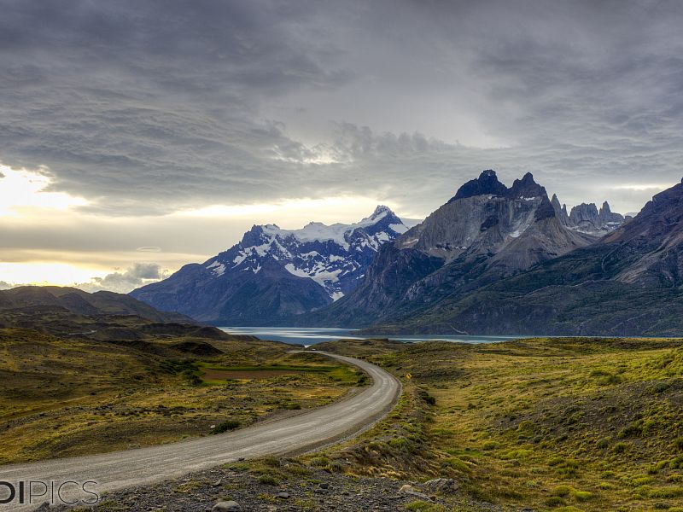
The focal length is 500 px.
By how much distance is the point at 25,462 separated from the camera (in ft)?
112

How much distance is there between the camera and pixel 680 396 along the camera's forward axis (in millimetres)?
37237

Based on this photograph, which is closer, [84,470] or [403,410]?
[84,470]

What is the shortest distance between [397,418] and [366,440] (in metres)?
17.0

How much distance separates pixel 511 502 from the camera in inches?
1085

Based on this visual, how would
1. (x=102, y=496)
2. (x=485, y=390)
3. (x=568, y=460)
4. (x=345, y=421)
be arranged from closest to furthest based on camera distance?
(x=102, y=496) < (x=568, y=460) < (x=345, y=421) < (x=485, y=390)

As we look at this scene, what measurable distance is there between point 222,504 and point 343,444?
2037 centimetres

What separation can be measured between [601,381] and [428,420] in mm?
19333

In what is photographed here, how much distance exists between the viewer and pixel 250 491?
22.0 m

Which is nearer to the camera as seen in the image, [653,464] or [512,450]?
[653,464]

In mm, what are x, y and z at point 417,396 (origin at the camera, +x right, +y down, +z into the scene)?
(11343, 20920, 74726)

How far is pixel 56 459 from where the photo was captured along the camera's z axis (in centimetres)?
3452

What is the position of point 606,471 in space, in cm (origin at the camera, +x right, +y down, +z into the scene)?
(1680, 1369, 3191)

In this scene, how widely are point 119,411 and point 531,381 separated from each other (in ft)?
180

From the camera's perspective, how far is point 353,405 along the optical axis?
6485 cm

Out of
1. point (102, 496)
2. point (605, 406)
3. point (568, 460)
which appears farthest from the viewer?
point (605, 406)

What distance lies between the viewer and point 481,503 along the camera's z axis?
85.4 ft

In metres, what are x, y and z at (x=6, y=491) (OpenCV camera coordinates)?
(-15.88, 11.21, 23.86)

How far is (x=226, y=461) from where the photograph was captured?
102 feet

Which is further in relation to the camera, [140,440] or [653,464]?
[140,440]

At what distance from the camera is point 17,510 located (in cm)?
1976

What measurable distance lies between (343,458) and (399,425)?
18.2 m

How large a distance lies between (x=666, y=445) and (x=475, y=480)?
1314cm
